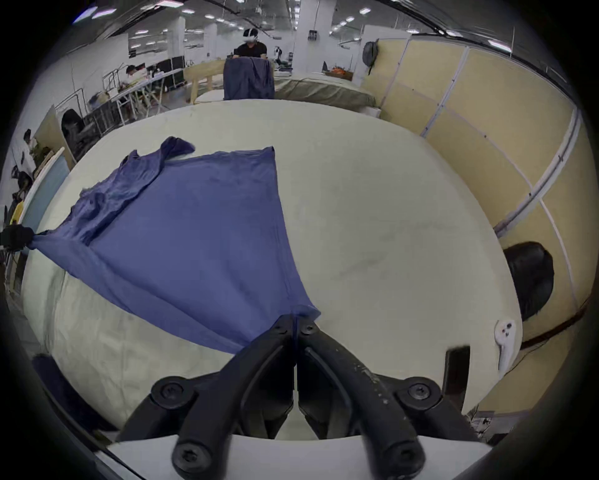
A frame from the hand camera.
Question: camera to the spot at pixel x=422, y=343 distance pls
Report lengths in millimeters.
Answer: approx. 194 mm

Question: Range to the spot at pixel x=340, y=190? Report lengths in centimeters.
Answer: approx. 33.8 cm

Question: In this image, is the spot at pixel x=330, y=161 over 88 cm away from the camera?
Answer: no

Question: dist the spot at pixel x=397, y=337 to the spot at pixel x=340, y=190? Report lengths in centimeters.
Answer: approx. 27.7 cm

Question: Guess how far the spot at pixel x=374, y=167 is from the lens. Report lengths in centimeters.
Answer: approx. 41.5 cm

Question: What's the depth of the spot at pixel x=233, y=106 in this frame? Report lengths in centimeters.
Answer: approx. 59.0 cm

